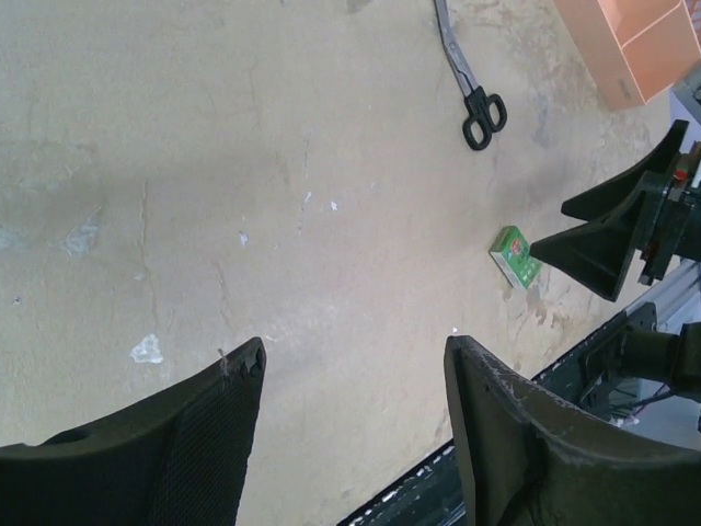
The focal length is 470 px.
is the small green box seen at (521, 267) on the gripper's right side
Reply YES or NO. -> YES
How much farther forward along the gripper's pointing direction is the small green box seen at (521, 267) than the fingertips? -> Looks like 8.9 in.
